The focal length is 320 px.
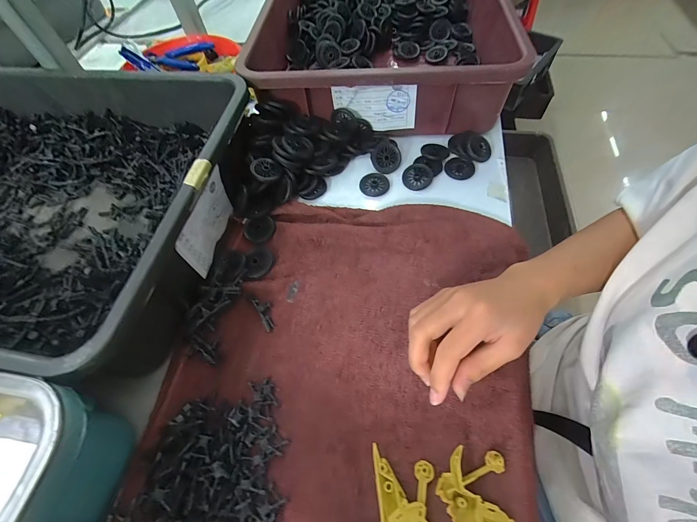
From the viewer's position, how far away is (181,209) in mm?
287

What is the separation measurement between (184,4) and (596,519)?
3.101ft

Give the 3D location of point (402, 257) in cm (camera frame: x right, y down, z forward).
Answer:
(6.0, -0.4, 35.0)

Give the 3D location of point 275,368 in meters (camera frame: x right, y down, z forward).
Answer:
(-0.069, 0.102, 0.298)

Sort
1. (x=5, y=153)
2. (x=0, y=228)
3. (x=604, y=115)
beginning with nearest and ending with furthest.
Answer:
(x=0, y=228)
(x=5, y=153)
(x=604, y=115)

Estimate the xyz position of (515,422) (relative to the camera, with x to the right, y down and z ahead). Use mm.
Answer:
(140, 136, 265)

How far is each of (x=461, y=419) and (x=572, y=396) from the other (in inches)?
6.32

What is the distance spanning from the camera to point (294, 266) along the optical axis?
0.353m

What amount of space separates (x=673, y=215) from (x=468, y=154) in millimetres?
218

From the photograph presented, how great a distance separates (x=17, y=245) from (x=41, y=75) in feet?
0.775

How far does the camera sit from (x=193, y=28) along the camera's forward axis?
2.012ft

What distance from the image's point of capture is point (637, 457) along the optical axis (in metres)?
0.203

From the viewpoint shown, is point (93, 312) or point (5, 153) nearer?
point (93, 312)

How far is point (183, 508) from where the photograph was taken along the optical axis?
0.233 m

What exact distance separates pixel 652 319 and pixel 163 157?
0.545m

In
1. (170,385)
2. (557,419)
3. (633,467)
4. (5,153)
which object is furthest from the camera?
(5,153)

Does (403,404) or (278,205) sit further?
(278,205)

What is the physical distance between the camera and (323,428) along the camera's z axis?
0.887ft

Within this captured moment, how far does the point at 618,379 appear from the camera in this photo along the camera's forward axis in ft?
0.795

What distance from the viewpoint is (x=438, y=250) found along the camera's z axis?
34.8 centimetres

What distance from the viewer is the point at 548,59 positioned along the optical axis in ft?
4.071

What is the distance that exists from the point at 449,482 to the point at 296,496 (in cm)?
11.8

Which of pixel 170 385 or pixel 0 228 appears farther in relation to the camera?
pixel 0 228
